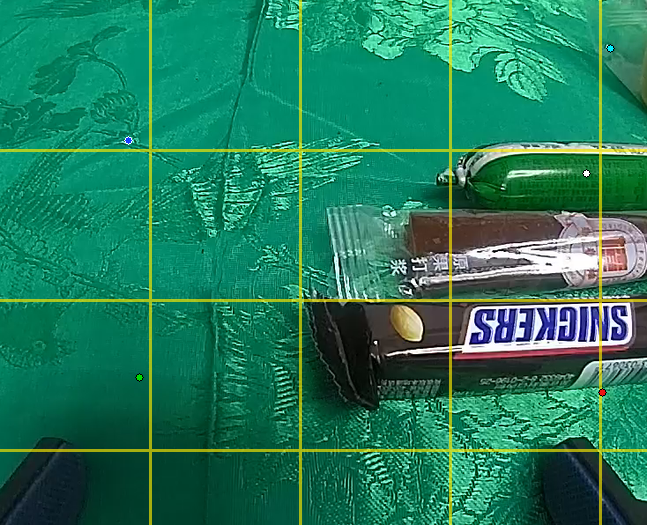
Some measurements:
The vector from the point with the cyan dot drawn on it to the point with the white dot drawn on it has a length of eleven centimetres.
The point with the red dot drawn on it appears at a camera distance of twelve centimetres.
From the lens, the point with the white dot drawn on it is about fourteen centimetres away.
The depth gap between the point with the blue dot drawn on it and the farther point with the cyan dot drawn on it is three centimetres.
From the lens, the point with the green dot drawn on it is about twelve centimetres away.
